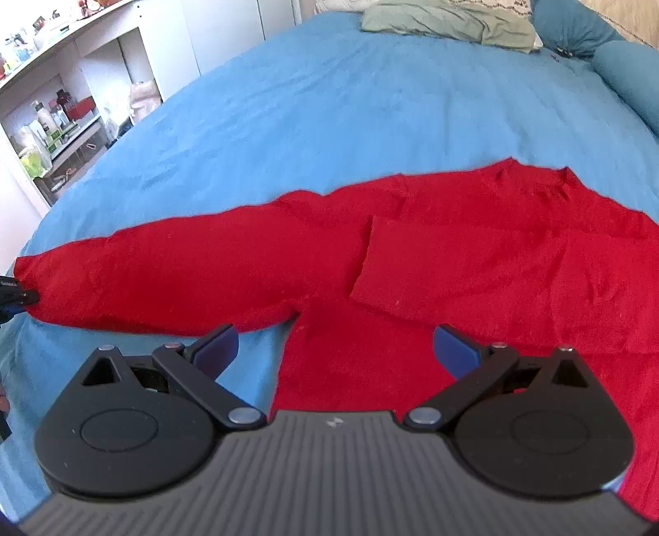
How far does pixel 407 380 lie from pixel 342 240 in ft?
0.386

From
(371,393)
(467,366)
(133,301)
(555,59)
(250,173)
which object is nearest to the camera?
(467,366)

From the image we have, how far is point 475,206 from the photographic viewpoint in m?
0.247

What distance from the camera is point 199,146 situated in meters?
0.368

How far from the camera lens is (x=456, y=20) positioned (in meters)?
0.705

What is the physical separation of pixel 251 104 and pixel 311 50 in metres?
0.377

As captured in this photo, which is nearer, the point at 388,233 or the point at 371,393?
the point at 371,393

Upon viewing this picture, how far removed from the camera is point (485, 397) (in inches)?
2.60

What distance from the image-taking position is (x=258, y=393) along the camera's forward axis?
165mm

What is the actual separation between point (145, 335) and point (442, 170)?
0.307m

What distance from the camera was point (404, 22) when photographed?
767mm

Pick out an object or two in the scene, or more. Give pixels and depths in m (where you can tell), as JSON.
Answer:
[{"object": "blue bed cover", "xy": [371, 103], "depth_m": 0.412}, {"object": "blue bolster", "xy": [629, 74]}, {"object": "red knit sweater", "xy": [452, 264], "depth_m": 0.209}]

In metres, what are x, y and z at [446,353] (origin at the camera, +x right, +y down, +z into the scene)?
(0.043, 0.036, 0.111)

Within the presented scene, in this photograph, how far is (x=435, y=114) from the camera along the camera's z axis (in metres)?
0.380

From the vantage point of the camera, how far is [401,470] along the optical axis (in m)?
0.043

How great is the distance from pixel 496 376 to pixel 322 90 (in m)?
0.516

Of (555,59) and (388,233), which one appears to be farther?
(555,59)

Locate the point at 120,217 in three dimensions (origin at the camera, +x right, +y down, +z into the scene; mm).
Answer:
(-251, -52, 290)
